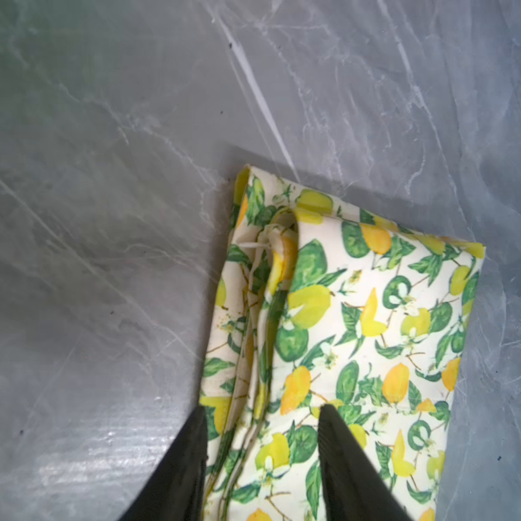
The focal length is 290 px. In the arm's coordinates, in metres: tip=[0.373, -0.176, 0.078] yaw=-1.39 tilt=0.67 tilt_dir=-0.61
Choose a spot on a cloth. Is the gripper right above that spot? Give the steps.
Cloth: pixel (343, 299)
Going straight down, the gripper lands at: (210, 362)
Gap right in the picture ≈ 0.055 m
Gap up in the picture ≈ 0.030 m
Picture right, in the arm's axes = (cos(yaw), sin(yaw)) = (cos(-1.39), sin(-1.39)) = (0.180, -0.984)
Picture up, in the arm's axes = (-sin(yaw), cos(yaw)) = (0.984, 0.180)
Move = gap right × picture right + gap up × picture up = 0.055 × (0.180, -0.984) + 0.030 × (0.984, 0.180) = (0.039, -0.049) m
New position = tip + move = (0.373, -0.176) + (0.039, -0.049) = (0.412, -0.225) m
Length of the move = √(0.039² + (-0.049)²) = 0.063 m
Lined up (within 0.02 m)? 0.063 ≥ 0.02, so no
